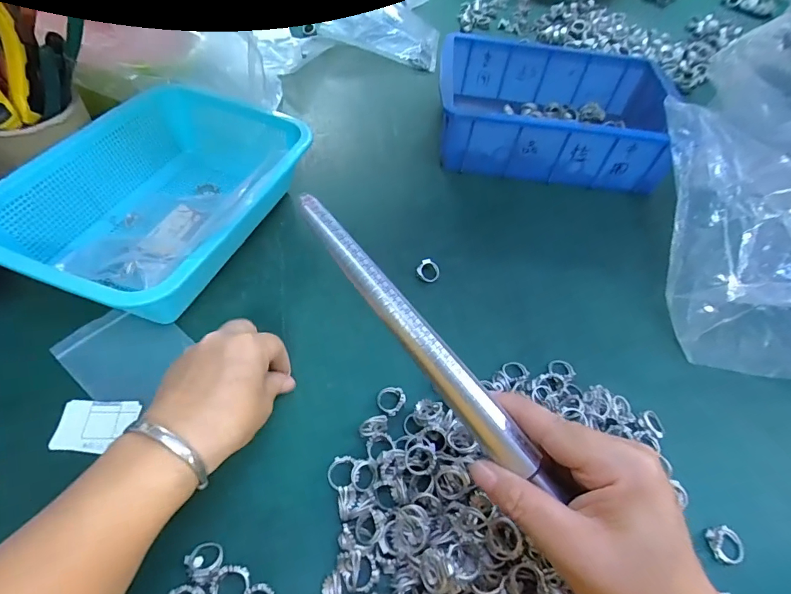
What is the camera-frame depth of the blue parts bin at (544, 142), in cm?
56.1
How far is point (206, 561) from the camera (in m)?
0.27
